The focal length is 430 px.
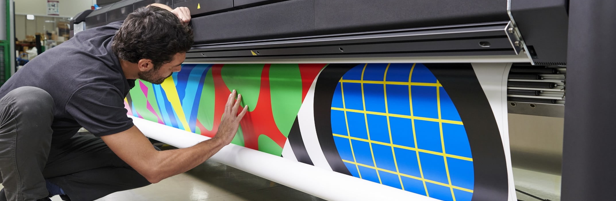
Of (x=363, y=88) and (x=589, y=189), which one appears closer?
(x=589, y=189)

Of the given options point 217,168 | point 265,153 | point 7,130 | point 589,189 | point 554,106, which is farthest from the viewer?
point 217,168

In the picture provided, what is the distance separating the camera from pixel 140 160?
4.07 ft

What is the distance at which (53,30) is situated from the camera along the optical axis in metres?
6.23

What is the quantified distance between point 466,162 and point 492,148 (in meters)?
0.07

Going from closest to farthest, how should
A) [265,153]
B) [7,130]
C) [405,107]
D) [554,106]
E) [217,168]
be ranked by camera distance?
[554,106]
[405,107]
[7,130]
[265,153]
[217,168]

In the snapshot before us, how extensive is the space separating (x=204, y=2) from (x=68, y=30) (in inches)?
225

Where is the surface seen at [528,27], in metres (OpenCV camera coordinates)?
(0.35, -0.11, 0.68)

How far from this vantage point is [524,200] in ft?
4.11

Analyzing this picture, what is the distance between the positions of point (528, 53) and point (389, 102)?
368mm

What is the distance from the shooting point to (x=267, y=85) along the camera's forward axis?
141 centimetres

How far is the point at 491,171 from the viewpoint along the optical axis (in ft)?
2.89

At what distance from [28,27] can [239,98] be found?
6.07m

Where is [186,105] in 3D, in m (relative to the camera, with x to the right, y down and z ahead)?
(-0.52, 0.02, 1.87)

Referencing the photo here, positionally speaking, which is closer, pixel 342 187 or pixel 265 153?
pixel 342 187

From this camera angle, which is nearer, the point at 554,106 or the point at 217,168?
the point at 554,106

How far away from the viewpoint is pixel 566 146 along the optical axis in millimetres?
607

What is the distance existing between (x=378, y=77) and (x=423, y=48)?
23cm

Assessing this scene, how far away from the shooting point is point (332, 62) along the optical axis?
3.72 feet

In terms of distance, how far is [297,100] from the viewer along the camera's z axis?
1295 millimetres

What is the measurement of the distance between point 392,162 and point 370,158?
7 cm

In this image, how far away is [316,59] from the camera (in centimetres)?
117

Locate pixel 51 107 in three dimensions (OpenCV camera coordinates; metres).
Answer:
(-0.71, 0.02, 1.22)
